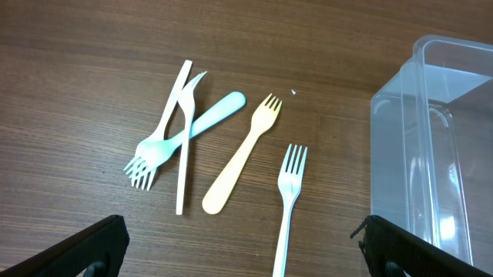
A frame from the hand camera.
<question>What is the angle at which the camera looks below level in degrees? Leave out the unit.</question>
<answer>70</answer>
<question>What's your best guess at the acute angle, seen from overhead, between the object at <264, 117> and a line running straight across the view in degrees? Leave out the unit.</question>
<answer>61</answer>
